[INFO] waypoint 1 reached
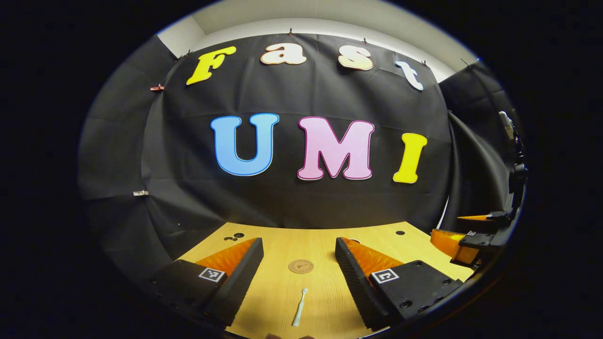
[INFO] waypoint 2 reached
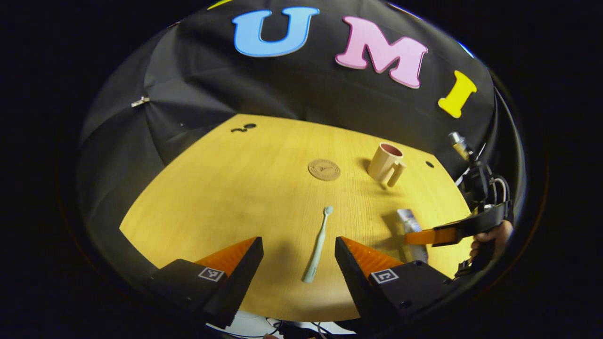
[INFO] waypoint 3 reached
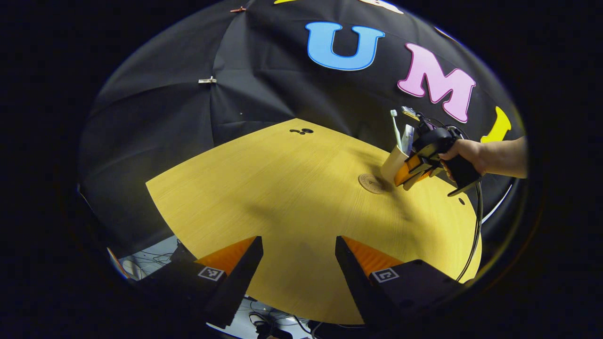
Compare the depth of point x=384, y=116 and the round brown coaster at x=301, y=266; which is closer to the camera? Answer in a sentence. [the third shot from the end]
Of point x=384, y=116 and the round brown coaster at x=301, y=266, the camera is closer to the round brown coaster at x=301, y=266.

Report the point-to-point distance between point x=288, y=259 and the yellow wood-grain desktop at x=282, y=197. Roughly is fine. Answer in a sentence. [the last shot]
The yellow wood-grain desktop at x=282, y=197 lies at a distance from point x=288, y=259 of about 146 mm.

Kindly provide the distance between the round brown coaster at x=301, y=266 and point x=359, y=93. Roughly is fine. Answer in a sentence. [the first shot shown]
The direct distance between the round brown coaster at x=301, y=266 and point x=359, y=93 works out to 894 mm.

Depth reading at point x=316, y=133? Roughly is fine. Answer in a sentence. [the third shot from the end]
Seen from the camera, point x=316, y=133 lies at a depth of 641 mm.

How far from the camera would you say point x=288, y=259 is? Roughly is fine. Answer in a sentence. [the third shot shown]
Seen from the camera, point x=288, y=259 lies at a depth of 197 mm.

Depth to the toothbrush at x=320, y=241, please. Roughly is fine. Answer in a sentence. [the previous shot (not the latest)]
The picture puts the toothbrush at x=320, y=241 at a depth of 241 mm.

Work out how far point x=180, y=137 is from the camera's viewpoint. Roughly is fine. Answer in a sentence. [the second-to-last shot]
The estimated depth of point x=180, y=137 from the camera is 547 mm.

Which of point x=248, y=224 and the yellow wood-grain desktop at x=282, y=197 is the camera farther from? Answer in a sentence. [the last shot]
Of the two, point x=248, y=224 and the yellow wood-grain desktop at x=282, y=197, the farther is the yellow wood-grain desktop at x=282, y=197.

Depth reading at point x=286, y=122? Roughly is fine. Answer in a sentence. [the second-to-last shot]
Looking through the camera, point x=286, y=122 is about 672 mm away.

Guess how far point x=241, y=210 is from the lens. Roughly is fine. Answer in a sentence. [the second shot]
The camera depth at point x=241, y=210 is 278 mm.

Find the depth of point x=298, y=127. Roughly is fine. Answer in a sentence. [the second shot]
Point x=298, y=127 appears at a camera distance of 631 mm.

